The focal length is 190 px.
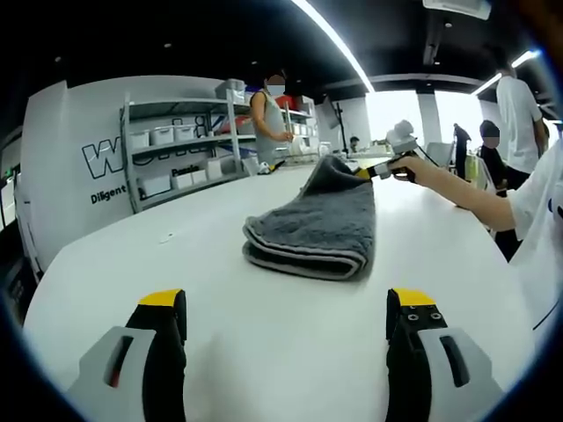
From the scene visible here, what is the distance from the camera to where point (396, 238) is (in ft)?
0.733

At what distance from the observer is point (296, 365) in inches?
3.56

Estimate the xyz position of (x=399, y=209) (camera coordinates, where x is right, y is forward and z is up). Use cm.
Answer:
(22.7, 32.1, 0.3)

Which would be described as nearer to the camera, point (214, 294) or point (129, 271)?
point (214, 294)

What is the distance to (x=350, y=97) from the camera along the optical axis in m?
5.110

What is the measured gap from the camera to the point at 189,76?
2239 mm

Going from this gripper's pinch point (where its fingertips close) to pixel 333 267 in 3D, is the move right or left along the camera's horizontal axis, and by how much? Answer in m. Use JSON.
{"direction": "right", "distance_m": 0.052}

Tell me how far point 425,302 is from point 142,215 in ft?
2.950

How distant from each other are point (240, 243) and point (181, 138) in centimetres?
232.2

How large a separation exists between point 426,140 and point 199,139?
19.632 ft

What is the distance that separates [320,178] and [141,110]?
2.408 metres

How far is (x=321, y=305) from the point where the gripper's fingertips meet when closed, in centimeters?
4.9

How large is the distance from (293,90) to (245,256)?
5.526 meters

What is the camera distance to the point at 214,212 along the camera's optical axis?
497 millimetres

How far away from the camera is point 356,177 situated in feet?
1.348

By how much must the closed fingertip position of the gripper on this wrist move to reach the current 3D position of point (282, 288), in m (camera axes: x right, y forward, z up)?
(0.000, 0.048, -0.026)

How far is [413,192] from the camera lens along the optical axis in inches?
16.36

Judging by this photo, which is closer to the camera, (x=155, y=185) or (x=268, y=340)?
(x=268, y=340)

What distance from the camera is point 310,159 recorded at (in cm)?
131.9

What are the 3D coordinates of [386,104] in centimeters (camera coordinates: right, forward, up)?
(321.5, 456.8, 338.7)

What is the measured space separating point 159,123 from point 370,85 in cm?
491.8

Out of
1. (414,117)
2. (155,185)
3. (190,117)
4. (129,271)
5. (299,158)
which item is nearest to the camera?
(129,271)

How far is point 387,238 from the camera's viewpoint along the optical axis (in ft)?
0.751

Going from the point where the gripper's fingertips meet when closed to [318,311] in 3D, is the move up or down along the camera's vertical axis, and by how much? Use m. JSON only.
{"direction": "down", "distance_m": 0.033}

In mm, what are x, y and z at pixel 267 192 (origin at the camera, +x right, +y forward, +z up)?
(-60, 639, 62)

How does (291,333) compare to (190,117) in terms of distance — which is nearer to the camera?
(291,333)

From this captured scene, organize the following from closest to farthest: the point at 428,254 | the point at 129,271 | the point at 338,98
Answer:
the point at 428,254, the point at 129,271, the point at 338,98
